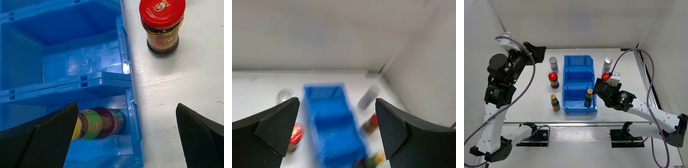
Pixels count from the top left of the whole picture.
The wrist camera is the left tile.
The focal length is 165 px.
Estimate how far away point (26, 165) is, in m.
0.079
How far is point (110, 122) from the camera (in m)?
0.255
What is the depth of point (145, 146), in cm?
33.6
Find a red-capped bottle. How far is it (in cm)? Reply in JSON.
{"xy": [162, 21], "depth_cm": 22.8}
